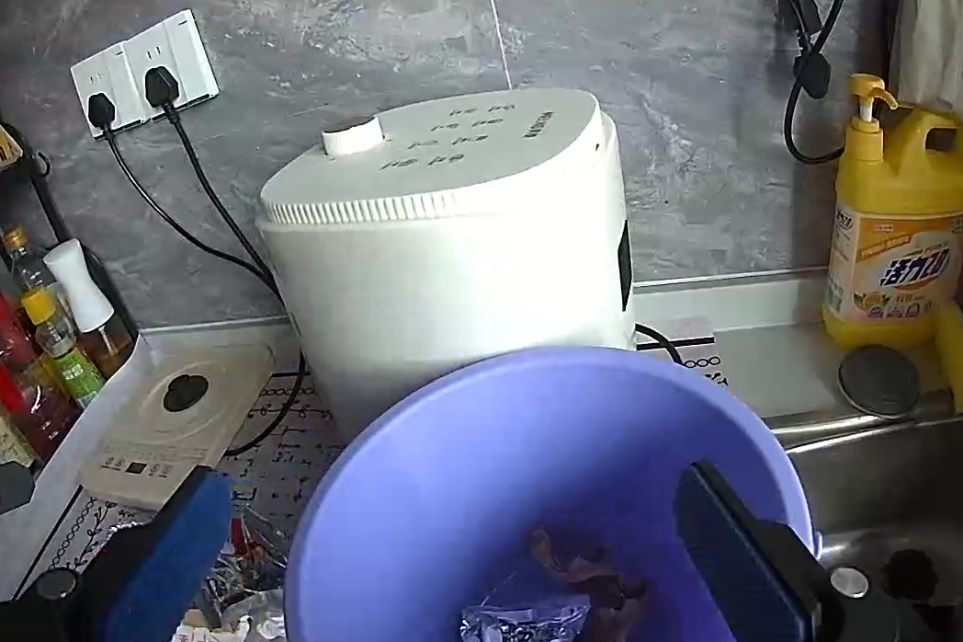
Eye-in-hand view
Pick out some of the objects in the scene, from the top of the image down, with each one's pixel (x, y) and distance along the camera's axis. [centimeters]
white wall socket: [118, 72]; 45.7 cm
black power cord: [162, 89]; 45.1 cm
black power cord: [101, 112]; 47.5 cm
white air fryer: [422, 242]; 25.0 cm
sauce bottle: [55, 333]; 53.7 cm
clear plastic wrapper: [253, 561]; 32.0 cm

